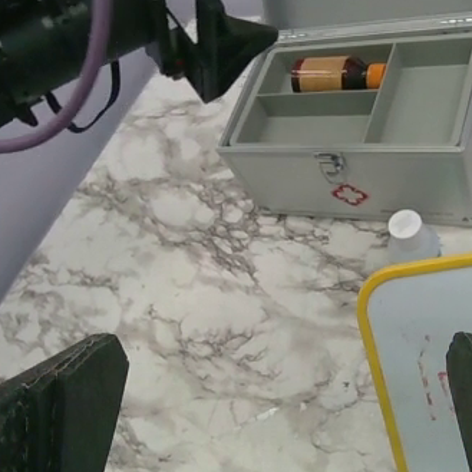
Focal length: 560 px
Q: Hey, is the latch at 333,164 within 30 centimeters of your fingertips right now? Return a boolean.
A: false
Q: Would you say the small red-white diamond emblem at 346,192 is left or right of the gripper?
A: Right, as far as I can tell.
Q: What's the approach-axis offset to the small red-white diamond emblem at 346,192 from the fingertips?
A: Close to 35.6 centimeters.
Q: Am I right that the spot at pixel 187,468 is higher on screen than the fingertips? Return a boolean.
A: False.
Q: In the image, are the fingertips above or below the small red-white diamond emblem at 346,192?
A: In the image, the fingertips are below the small red-white diamond emblem at 346,192.
